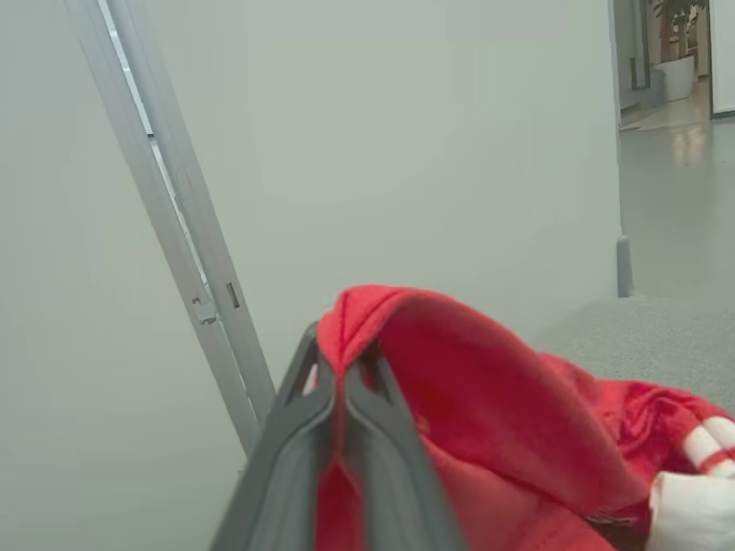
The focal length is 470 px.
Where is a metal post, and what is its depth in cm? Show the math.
Position in the image: (171, 209)
Opposite edges: (150, 219), (210, 199)
Size in the image = sqrt((210 - 150)**2 + (219 - 199)**2) = 63 px
Real size ~ 7.4 cm
Depth = focal length * real size / size in the image = 470 * 7.4 / 63 = 55.2 cm
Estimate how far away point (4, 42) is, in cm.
44.1
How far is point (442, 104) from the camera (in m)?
0.756
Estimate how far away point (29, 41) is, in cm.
45.2
